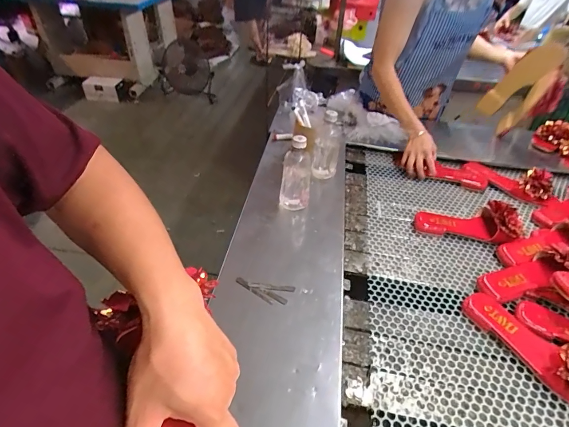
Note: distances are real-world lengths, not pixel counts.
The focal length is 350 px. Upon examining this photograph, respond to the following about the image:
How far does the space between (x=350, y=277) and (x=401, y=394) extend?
0.779ft

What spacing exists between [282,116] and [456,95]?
853 mm

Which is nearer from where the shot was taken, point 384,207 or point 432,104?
point 384,207

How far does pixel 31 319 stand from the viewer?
0.723ft

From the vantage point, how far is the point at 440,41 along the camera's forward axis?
0.988 metres

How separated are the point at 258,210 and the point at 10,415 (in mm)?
637

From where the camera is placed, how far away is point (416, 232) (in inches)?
32.93

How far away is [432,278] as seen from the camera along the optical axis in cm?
73.6

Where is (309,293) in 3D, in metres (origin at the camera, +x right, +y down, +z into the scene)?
(0.046, 0.147, 0.650)

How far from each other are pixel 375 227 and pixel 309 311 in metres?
0.321

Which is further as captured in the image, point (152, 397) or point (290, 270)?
point (290, 270)

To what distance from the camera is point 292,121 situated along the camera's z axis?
48.16 inches

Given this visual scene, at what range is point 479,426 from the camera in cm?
52.1

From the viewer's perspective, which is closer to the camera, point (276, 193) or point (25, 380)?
point (25, 380)

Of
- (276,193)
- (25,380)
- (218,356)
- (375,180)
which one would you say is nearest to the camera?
(25,380)

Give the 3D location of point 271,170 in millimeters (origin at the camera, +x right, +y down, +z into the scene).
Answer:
(-34, -117, 949)

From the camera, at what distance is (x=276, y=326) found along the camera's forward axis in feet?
1.969

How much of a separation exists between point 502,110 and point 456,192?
0.590 m

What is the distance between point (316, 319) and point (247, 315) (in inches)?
4.72

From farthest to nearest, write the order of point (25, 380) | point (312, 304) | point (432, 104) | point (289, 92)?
point (289, 92), point (432, 104), point (312, 304), point (25, 380)

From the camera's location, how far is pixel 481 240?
0.819 m

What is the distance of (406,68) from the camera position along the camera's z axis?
1095mm

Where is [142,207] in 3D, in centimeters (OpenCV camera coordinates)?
(-14.0, -0.6, 34.7)
